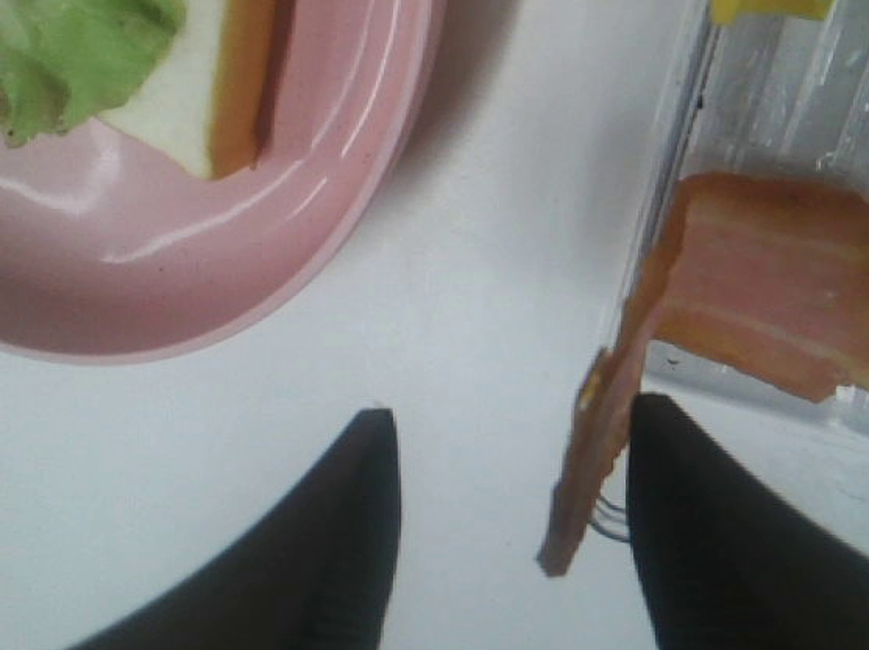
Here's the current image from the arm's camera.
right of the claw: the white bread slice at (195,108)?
Nope.
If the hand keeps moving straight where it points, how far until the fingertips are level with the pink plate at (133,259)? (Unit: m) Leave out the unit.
0.093
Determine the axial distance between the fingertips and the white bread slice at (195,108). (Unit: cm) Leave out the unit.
6.9
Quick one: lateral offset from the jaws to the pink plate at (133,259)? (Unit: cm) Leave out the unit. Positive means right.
-9.5
